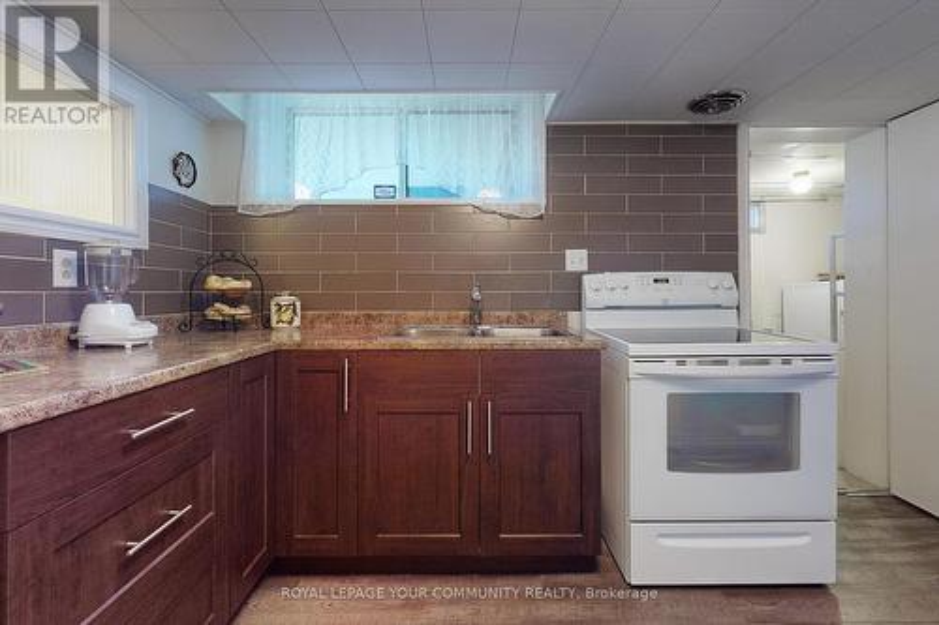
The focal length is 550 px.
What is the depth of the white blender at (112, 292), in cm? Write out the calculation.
Opposite edges: (114, 245), (114, 346)
Real span ≈ 31.7 cm
Apparent span = 346 − 245 = 101 px
Distance = focal length × real span / apparent span = 550 × 31.7 / 101 = 172.6 cm
